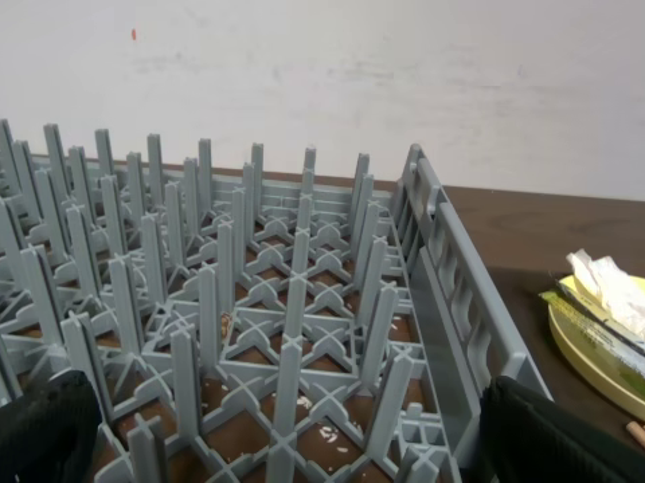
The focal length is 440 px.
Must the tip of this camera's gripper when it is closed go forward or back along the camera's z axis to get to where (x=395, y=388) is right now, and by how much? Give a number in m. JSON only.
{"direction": "forward", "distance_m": 0.120}

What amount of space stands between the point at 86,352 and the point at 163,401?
74 mm

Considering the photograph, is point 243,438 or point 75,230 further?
point 75,230

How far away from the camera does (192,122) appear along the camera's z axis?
1.880 feet

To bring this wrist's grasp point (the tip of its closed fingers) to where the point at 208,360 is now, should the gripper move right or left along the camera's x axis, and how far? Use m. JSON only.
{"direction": "left", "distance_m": 0.067}

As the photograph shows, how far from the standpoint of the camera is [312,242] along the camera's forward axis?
436mm

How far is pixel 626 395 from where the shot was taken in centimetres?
30.1

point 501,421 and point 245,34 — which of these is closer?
point 501,421

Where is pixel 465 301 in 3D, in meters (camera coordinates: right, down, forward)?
(0.088, 0.037, 0.277)

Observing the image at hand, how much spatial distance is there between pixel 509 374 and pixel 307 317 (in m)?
0.161

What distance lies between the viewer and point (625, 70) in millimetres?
569

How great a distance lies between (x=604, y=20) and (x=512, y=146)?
0.556ft

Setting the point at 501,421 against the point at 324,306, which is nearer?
the point at 501,421

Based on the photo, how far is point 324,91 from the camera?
22.15 inches

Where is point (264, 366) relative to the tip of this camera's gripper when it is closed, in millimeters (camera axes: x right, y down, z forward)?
(-31, 50, 195)

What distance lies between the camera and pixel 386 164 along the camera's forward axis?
619mm

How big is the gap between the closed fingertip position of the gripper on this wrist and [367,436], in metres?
0.167

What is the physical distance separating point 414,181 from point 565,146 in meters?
0.318

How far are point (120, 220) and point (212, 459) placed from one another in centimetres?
22.1

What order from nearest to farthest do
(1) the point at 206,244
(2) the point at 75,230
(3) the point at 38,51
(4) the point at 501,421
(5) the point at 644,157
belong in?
(4) the point at 501,421 → (2) the point at 75,230 → (1) the point at 206,244 → (3) the point at 38,51 → (5) the point at 644,157

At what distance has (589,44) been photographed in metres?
0.551

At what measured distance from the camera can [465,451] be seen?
245 millimetres

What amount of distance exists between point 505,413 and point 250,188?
14.51 inches

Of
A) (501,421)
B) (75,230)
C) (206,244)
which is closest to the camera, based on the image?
(501,421)

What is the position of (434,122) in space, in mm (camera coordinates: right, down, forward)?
(148, -158, 592)

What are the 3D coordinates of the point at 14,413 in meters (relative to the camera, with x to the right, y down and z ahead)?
(-0.051, 0.029, 0.068)

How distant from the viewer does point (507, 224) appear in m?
0.554
